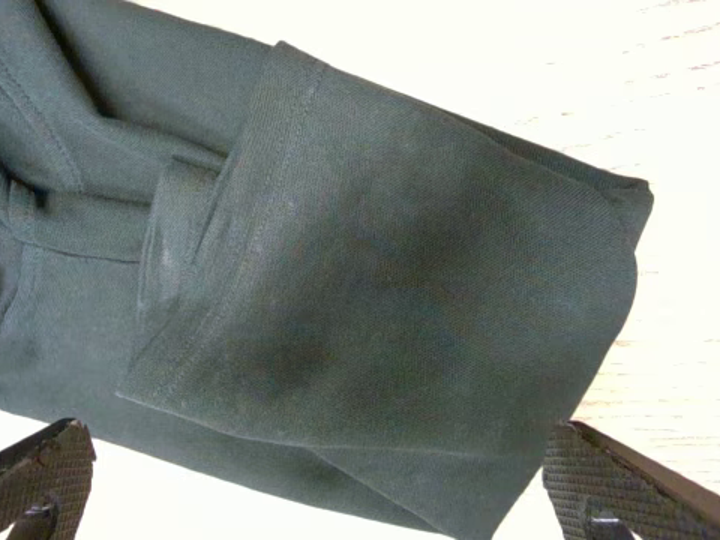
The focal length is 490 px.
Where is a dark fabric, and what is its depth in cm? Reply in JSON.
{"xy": [194, 246], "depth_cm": 19.0}
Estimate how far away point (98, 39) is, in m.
0.199
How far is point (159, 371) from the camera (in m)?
0.196
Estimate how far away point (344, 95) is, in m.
0.177
